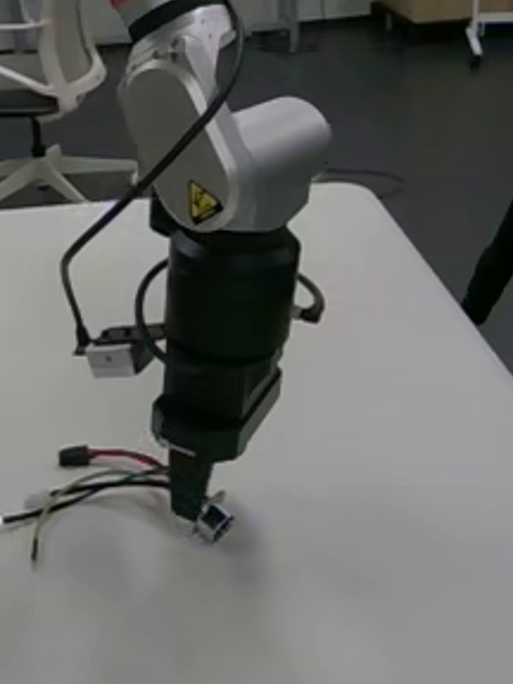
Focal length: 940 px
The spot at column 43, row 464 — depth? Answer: 79.8 centimetres.
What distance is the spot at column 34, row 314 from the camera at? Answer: Close to 102.4 centimetres.
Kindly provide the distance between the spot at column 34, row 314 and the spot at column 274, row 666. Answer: It comes to 52.5 centimetres.
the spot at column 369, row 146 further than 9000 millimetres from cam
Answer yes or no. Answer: no
